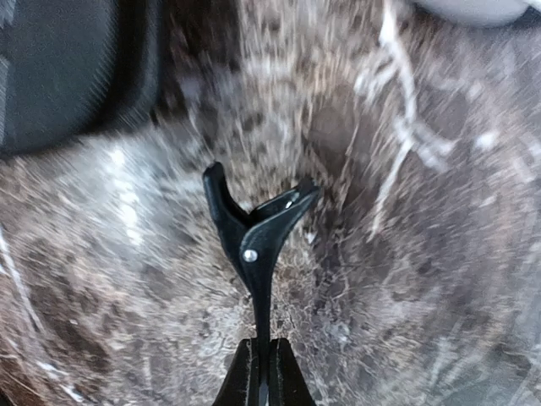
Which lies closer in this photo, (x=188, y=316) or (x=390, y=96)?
(x=390, y=96)

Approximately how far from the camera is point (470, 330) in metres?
0.14

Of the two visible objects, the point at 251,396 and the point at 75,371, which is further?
the point at 75,371

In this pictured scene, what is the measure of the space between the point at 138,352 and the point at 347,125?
0.15 meters

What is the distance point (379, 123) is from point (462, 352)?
0.16m

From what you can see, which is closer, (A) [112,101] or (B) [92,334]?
(A) [112,101]

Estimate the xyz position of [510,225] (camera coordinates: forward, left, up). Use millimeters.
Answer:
(120, -138, -12)

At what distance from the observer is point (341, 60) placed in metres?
0.10

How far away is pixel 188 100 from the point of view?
0.344 feet

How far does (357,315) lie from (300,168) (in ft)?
0.25

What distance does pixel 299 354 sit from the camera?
134 millimetres

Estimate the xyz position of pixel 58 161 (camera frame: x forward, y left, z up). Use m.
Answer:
(0.109, 0.093, 0.019)

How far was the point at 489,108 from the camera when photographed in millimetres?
105

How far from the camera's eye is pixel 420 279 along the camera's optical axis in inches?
4.94

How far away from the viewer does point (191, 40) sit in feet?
0.32

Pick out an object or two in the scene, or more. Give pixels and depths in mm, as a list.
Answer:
- case (68, 68): 77 mm
- slim black hair clip (258, 233): 64 mm

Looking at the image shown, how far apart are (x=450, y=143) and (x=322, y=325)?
104 mm

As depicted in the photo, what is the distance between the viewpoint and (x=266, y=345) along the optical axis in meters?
0.08
